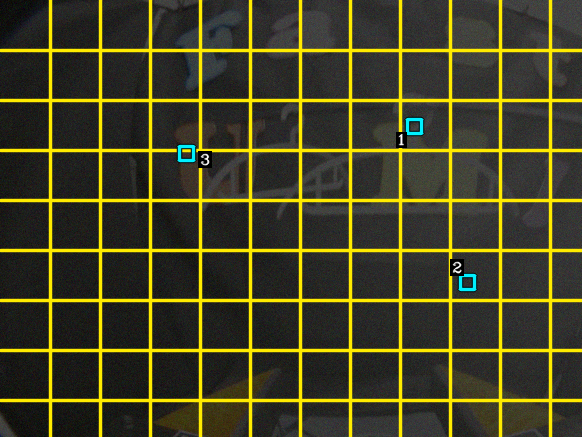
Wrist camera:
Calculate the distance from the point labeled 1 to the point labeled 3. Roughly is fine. roughly 70 cm
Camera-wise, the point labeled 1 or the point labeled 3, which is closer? the point labeled 1
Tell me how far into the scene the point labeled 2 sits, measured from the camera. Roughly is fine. roughly 83 cm
